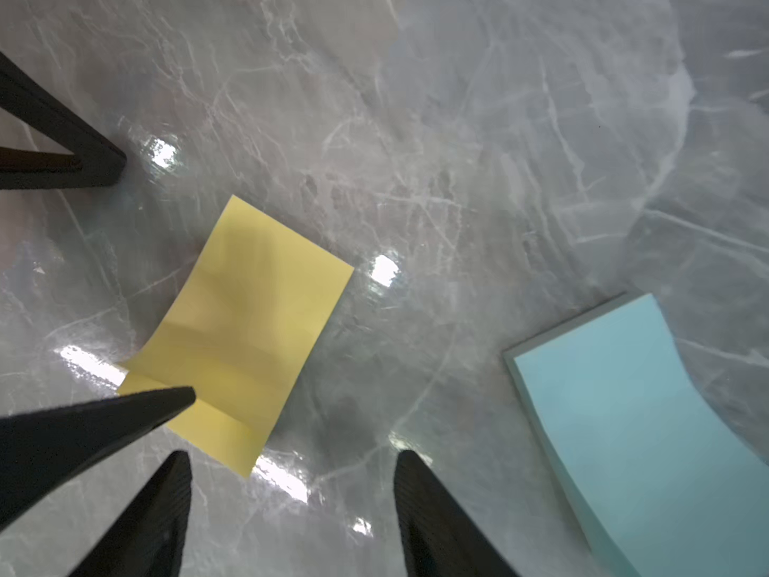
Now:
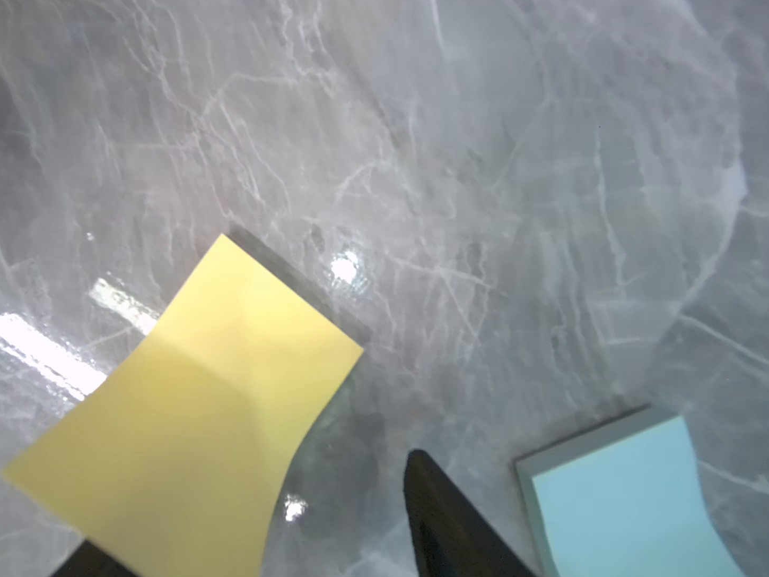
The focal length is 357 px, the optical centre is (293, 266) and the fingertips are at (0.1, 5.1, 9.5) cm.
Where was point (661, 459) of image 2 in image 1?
[636, 335]
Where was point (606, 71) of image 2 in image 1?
[542, 12]
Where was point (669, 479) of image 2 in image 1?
[645, 351]
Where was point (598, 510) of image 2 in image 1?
[580, 383]
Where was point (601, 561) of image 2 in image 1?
[590, 428]
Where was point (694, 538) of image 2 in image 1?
[681, 405]
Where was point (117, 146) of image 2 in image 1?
[154, 138]
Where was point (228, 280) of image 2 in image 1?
[243, 223]
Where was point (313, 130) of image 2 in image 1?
[299, 102]
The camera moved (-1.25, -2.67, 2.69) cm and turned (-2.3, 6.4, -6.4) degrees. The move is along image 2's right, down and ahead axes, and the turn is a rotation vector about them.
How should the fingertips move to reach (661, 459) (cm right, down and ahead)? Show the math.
Same point in image 1: (636, 335)
Lens distortion: small
Corrected for the turn = (636, 335) rotated by (2.3, -6.4, 6.4) degrees = (556, 347)
Disparity in y = 347 − 459 = -112 px
Pixels from centre = 347 − 266 = 81 px
Depth = (focal length × move down − pixels from centre × move ahead) / disparity = (357 × (-2.67) − 81 × 2.69) / (-112) = (-953.19 − 217.89) / (-112) = -1171.08 / (-112) = 10.5 cm
Right of the camera ≈ 10.9 cm
Down from the camera ≈ 5.4 cm
From the fingertips = (right, down, depth) − fingertips = (10.9, 5.4, 10.5) − (0.1, 5.1, 9.5) = (10.8, 0.3, 1.0) cm
Between the fingers? no
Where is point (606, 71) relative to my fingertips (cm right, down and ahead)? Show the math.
Same point in image 1: (542, 12)
Lens distortion: small
Corrected for the turn = (542, 12) rotated by (2.3, -6.4, 6.4) degrees = (518, 36)
Disparity in x = 518 − 606 = -88 px
Pixels from centre = 518 − 293 = 225 px
Depth = (focal length × move right − pixels from centre × move ahead) / disparity = (357 × (-1.25) − 225 × 2.69) / (-88) = (-446.25 − 605.25) / (-88) = -1051.5 / (-88) = 11.9 cm
Right of the camera ≈ 10.5 cm
Down from the camera ≈ -6.1 cm
From the fingertips = (right, down, depth) − fingertips = (10.5, -6.1, 11.9) − (0.1, 5.1, 9.5) = (10.4, -11.2, 2.4) cm
Between the fingers? no
